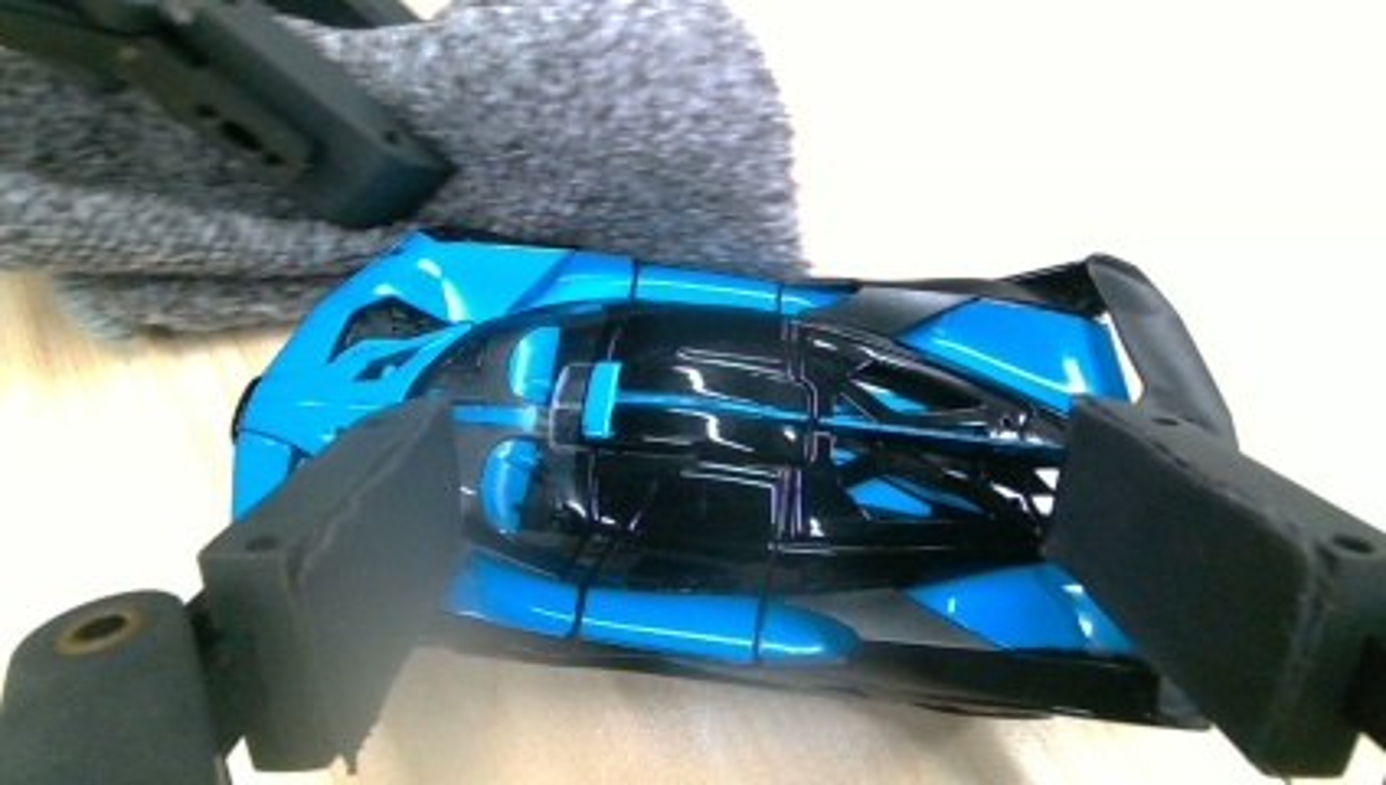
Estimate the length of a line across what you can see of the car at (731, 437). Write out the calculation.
True size ≈ 6.2 cm
Opposite edges: (714, 676), (743, 275)
Size in the image = sqrt((743 - 714)^2 + (676 - 275)^2) = 402 px
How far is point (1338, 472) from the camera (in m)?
0.133
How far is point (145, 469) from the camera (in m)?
0.127
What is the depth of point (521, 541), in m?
0.097
